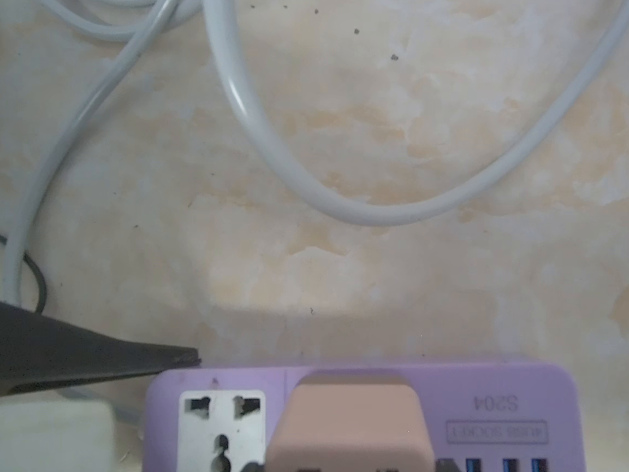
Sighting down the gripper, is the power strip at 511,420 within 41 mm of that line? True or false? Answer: False
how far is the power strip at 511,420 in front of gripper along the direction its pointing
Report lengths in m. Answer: 0.020 m
